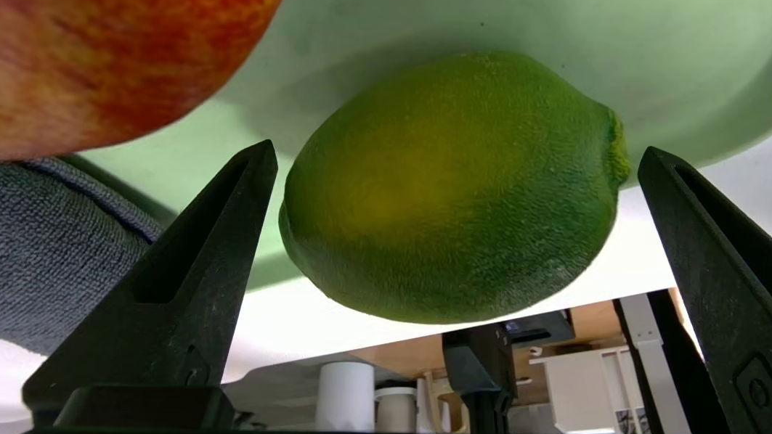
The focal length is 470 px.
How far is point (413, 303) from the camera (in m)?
0.102
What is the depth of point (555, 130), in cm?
8.8
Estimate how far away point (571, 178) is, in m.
0.086
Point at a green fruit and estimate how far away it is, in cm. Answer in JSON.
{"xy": [452, 189], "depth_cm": 8.7}
